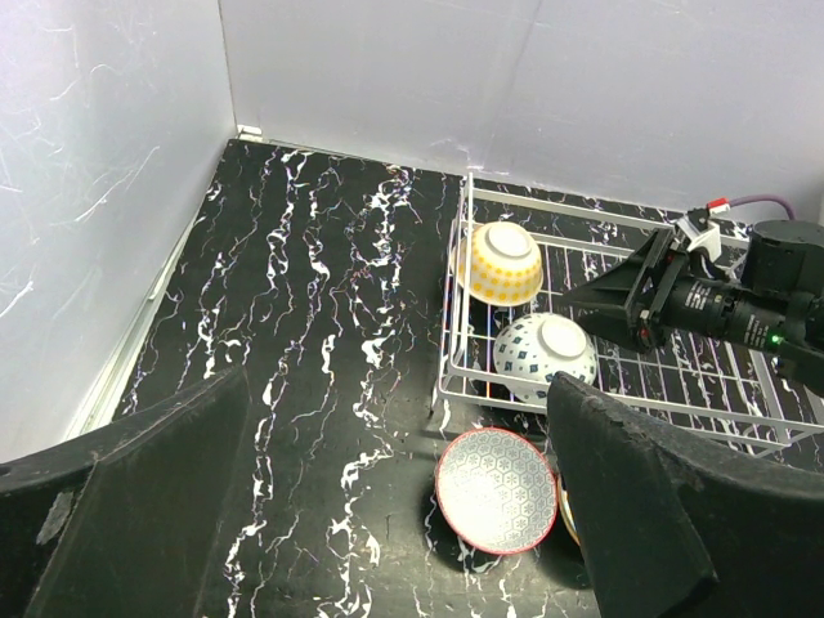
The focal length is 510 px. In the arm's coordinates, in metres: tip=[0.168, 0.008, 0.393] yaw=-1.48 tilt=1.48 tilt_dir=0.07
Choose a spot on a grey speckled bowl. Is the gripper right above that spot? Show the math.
Grey speckled bowl: at (493, 477)
Spot straight below the gripper: (332, 568)
Gap right in the picture ≈ 0.153 m
Gap up in the picture ≈ 0.084 m
Picture right, in the arm's axes = (cos(yaw), sin(yaw)) = (cos(-1.48), sin(-1.48)) = (0.091, -0.996)
Picture up, in the arm's axes = (-sin(yaw), cos(yaw)) = (0.996, 0.091)
Move = gap right * picture right + gap up * picture up = 0.153 * (0.091, -0.996) + 0.084 * (0.996, 0.091) = (0.098, -0.145) m
Target = tip + move = (0.168, 0.008) + (0.098, -0.145) = (0.266, -0.137) m
Length of the move = sqrt(0.098^2 + (-0.145)^2) = 0.175 m
Lined up (within 0.02 m)? 0.175 >= 0.02, so no
